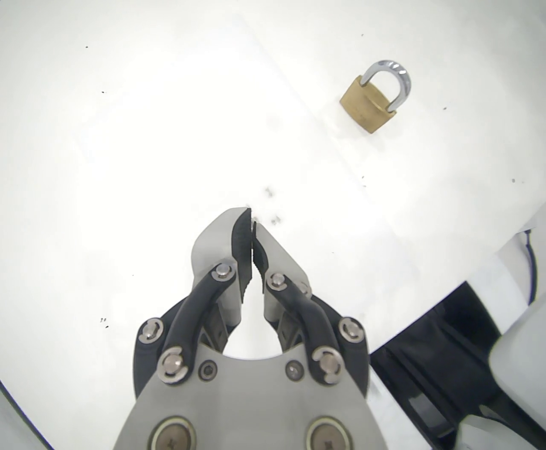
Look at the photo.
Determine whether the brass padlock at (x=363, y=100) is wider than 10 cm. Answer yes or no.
no
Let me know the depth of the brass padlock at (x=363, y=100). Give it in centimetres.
approx. 16.9 cm
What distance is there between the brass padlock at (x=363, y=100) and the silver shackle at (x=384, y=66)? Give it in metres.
approx. 0.032 m
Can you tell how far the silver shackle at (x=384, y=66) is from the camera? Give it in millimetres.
approx. 137 mm
